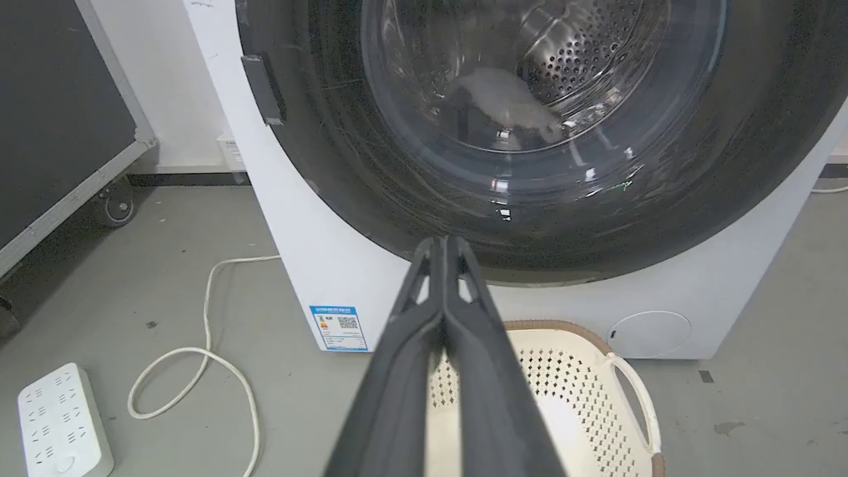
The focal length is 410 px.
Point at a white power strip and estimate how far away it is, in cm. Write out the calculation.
Position in the image: (64, 439)
Edges: (24, 450), (103, 427)
Size in pixels = √((103 − 24)² + (450 − 427)²) = 82 px
Actual size ≈ 11.5 cm
Depth = focal length × actual size ÷ size in pixels = 410 × 11.5 ÷ 82 = 57.5 cm
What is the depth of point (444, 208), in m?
0.433
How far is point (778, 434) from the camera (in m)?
0.543
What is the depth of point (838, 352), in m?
0.630
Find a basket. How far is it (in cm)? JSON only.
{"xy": [609, 456], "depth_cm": 48.7}
